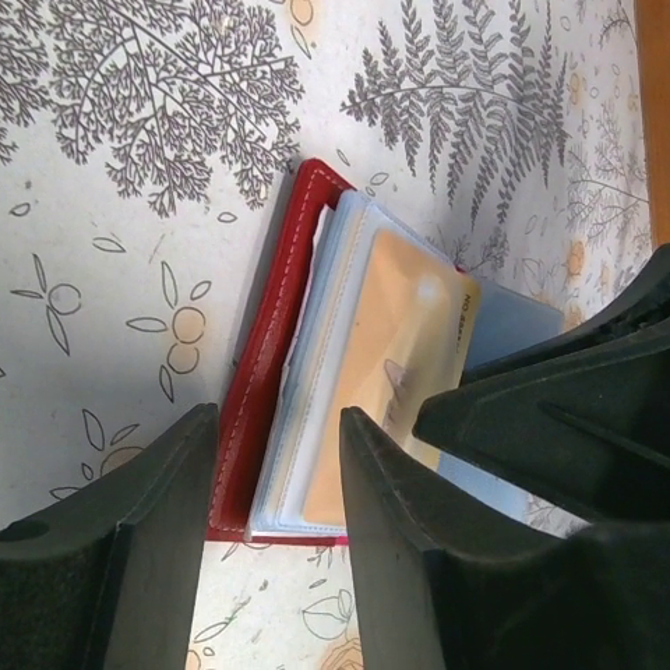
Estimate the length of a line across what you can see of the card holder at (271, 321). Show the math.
Physical size ≈ 10.5 cm
Edges: (213, 538), (326, 166)
Size in the image = √((326 - 213)² + (538 - 166)²) = 389 px
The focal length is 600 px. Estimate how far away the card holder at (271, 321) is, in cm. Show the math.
Depth = focal length × physical size / size in the image = 600 × 10.5 / 389 = 16.2 cm
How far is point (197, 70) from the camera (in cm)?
13.9
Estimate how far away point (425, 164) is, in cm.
20.5
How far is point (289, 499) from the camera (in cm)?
16.2
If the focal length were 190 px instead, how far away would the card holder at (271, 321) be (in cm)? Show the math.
Depth = focal length × physical size / size in the image = 190 × 10.5 / 389 = 5.1 cm
